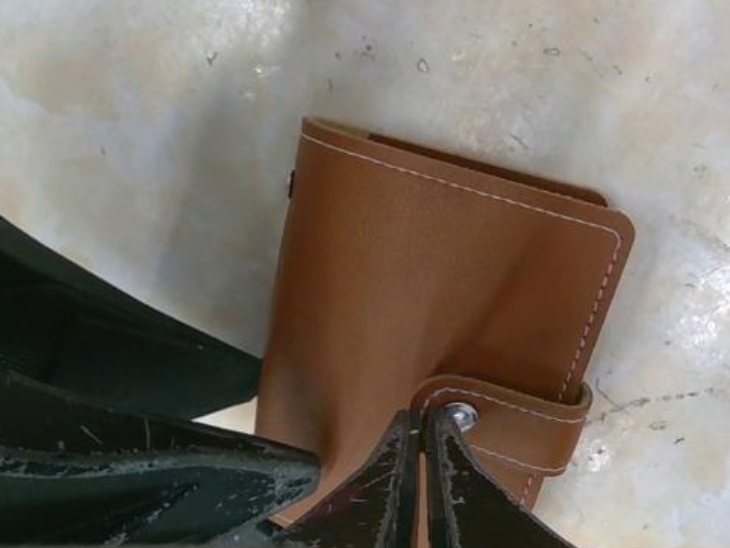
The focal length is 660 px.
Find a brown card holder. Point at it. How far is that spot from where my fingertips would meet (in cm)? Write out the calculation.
Where the fingertips would meet: pixel (425, 422), depth ≈ 14.9 cm
Brown card holder: pixel (453, 258), depth ≈ 14.5 cm
Forward = object depth - fingertip depth = 14.5 - 14.9 = -0.4 cm
Right of the fingertips ≈ 0.6 cm
Down from the fingertips ≈ -3.7 cm
Total distance = √(forward² + right² + down²) = √((-0.4)² + 0.6² + (-3.7)²) = 3.8 cm
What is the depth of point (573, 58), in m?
0.140
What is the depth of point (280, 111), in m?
0.158
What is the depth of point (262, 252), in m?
0.171
